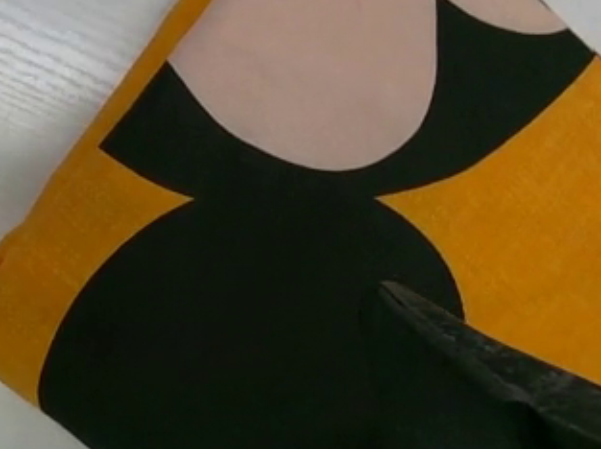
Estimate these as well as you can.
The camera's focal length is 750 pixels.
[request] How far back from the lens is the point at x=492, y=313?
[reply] 28.2 cm or so.
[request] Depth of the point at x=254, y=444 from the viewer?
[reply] The camera is 25.9 cm from the point at x=254, y=444.
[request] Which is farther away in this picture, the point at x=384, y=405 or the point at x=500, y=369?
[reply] It's the point at x=384, y=405.
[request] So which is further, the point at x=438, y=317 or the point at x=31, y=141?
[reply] The point at x=31, y=141 is further away.
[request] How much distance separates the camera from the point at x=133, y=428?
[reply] About 24.6 cm.
